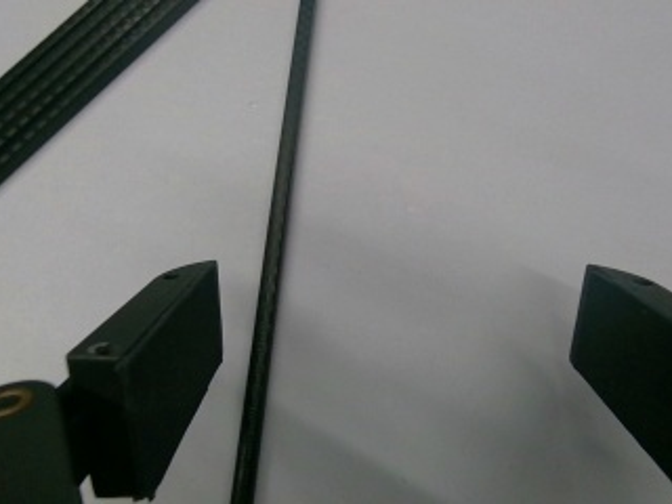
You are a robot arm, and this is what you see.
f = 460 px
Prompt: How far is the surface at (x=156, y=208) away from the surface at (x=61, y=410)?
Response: The surface at (x=156, y=208) and the surface at (x=61, y=410) are 8.2 cm apart.

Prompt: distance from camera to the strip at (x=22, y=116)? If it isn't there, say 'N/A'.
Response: Measured from the camera, the strip at (x=22, y=116) is 14.6 cm away.

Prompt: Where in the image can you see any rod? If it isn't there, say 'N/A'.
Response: (x=276, y=253)

